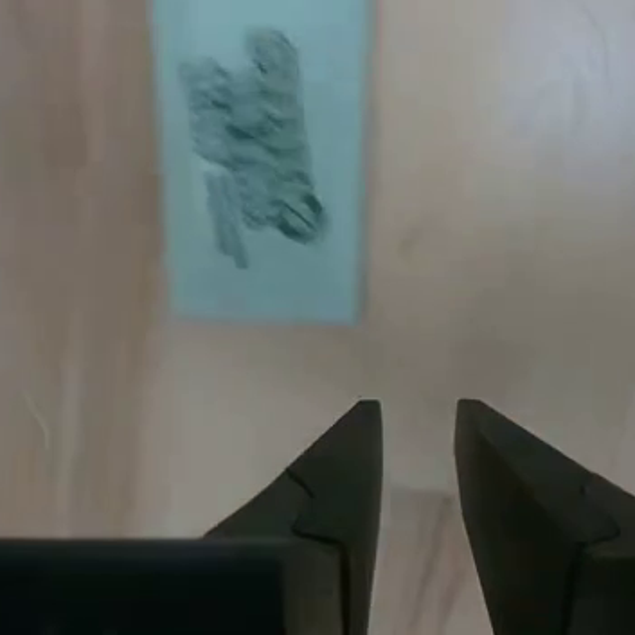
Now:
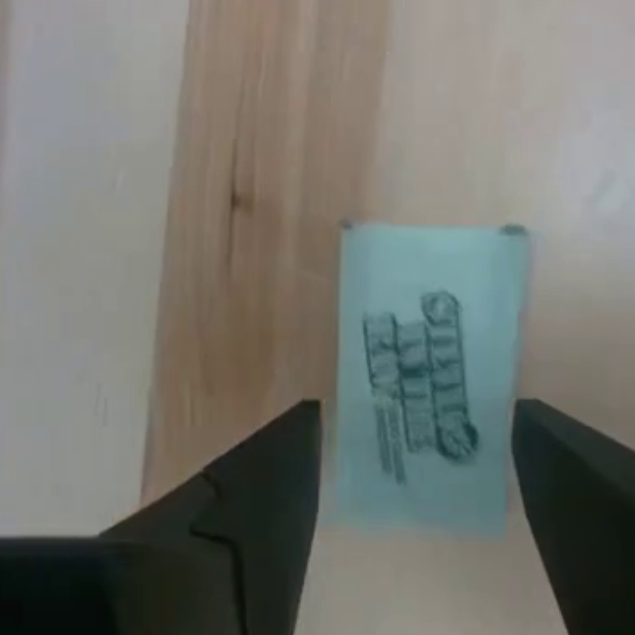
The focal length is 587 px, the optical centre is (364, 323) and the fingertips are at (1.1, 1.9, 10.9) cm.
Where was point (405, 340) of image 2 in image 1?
[232, 93]
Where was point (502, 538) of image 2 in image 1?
[352, 324]
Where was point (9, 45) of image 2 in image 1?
out of view
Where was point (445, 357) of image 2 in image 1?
[280, 114]
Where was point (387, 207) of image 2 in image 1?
out of view
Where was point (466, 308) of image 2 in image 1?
[301, 50]
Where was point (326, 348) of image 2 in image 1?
[144, 104]
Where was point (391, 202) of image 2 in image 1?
out of view
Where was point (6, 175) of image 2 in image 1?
out of view
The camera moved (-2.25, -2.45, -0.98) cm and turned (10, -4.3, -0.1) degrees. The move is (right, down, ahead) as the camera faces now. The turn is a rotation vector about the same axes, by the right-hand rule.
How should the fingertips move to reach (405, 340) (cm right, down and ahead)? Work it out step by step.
Same point in image 1: (232, 93)
Lens distortion: small
Without the rotation = (232, 93) rotated by (-10, 4.3, 0.1) degrees = (283, 207)
Shift in y = 207 - 340 = -133 px
Pixels from centre = 207 - 323 = -116 px
Depth = (focal length × move down - pixels from centre × move ahead) / shift = (587 × (-2.45) - (-116) × (-0.98)) / (-133) = (-1438.15 - 113.68) / (-133) = -1551.83 / (-133) = 11.7 cm
Right of the camera = (x - centre x) × depth / focal length = (405 - 364) × 11.7 / 587 = 0.8 cm
Down from the camera = (y - centre y) × depth / focal length = (340 - 323) × 11.7 / 587 = 0.3 cm
From the fingertips = (right, down, depth) - fingertips = (0.8, 0.3, 11.7) - (1.1, 1.9, 10.9) = (-0.3, -1.6, 0.8) cm
If I closed now, would that point be between the fingertips? maybe
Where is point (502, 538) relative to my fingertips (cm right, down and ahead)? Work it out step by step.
Same point in image 1: (352, 324)
Lens distortion: small
Without the rotation = (352, 324) rotated by (-10, 4.3, 0.1) degrees = (396, 428)
Shift in y = 428 - 538 = -110 px
Pixels from centre = 428 - 323 = 105 px
Depth = (focal length × move down - pixels from centre × move ahead) / shift = (587 × (-2.45) - 105 × (-0.98)) / (-110) = (-1438.15 - (-102.9)) / (-110) = -1335.25 / (-110) = 12.1 cm
Right of the camera = (x - centre x) × depth / focal length = (502 - 364) × 12.1 / 587 = 2.8 cm
Down from the camera = (y - centre y) × depth / focal length = (538 - 323) × 12.1 / 587 = 4.4 cm
From the fingertips = (right, down, depth) - fingertips = (2.8, 4.4, 12.1) - (1.1, 1.9, 10.9) = (1.7, 2.5, 1.2) cm
If I closed now, would that point be between the fingertips? no
